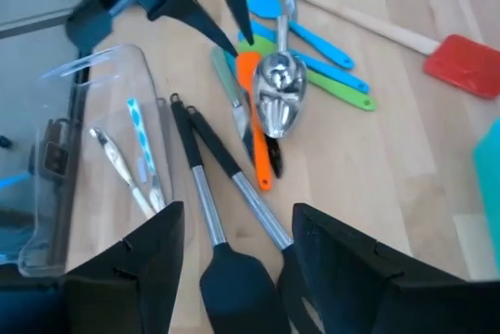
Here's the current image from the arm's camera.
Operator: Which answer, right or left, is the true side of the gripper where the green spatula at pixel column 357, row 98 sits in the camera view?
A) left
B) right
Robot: B)
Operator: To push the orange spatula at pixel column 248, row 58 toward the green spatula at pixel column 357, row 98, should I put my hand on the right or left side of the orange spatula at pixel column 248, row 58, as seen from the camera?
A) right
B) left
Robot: B)
